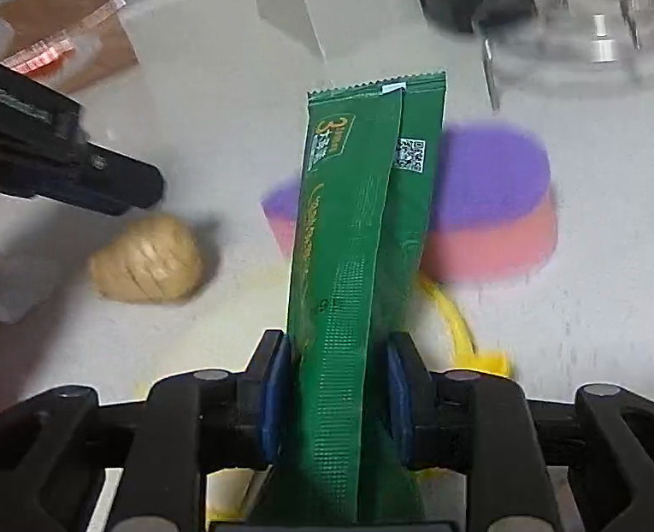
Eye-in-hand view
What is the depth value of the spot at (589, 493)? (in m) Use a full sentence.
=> The estimated depth of the spot at (589, 493) from the camera is 0.080 m.
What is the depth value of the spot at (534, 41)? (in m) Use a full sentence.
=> The estimated depth of the spot at (534, 41) from the camera is 0.376 m.
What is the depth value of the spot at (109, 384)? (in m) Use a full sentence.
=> The estimated depth of the spot at (109, 384) from the camera is 0.239 m.
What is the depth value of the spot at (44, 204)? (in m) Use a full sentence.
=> The estimated depth of the spot at (44, 204) from the camera is 0.408 m.
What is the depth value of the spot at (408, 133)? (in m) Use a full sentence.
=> The estimated depth of the spot at (408, 133) from the camera is 0.194 m.
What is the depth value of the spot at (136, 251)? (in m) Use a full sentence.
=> The estimated depth of the spot at (136, 251) from the camera is 0.258 m.
